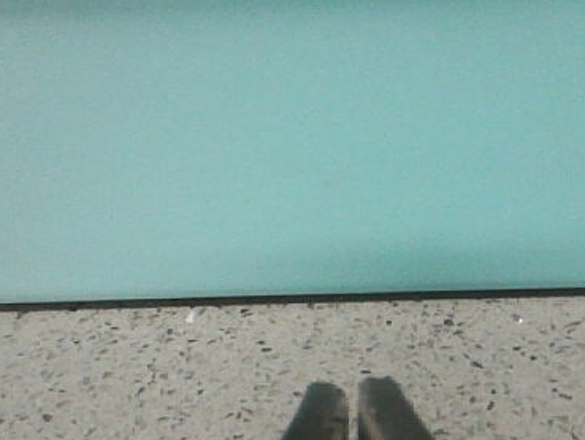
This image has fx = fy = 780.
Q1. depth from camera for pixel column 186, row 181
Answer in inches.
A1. 7.6 in

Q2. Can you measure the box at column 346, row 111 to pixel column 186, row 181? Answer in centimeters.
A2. 4.4 cm

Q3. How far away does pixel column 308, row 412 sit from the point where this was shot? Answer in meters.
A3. 0.099 m

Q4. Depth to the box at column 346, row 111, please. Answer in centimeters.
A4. 18.0 cm

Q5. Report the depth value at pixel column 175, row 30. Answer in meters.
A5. 0.171 m

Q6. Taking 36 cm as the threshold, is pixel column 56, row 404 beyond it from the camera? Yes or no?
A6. no

